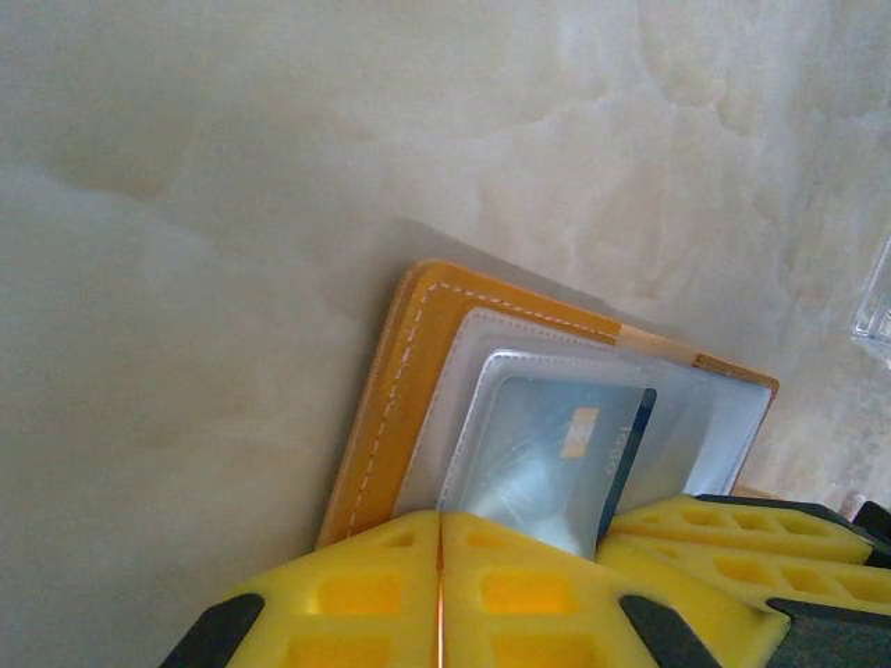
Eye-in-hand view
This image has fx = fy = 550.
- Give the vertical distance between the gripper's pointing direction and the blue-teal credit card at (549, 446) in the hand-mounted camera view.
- I'd say 0.6 cm up.
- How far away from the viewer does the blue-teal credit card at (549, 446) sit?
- Somewhere near 10.7 cm.
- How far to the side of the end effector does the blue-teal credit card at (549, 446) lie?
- It comes to 2.1 cm right.
